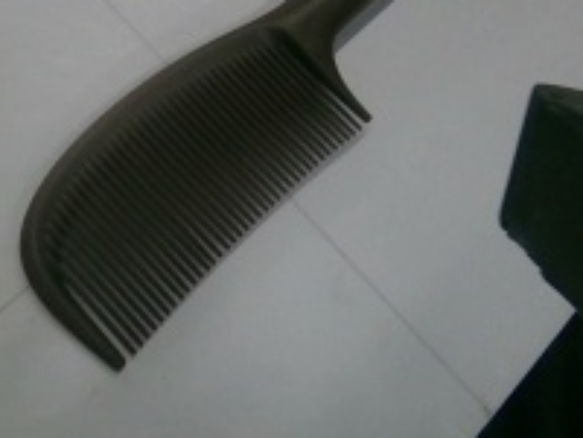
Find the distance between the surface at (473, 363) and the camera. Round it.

19 centimeters

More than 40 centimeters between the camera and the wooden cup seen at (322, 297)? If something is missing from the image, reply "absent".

absent

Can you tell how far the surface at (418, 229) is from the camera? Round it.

20 centimeters

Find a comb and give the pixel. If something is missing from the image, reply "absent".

(193, 188)

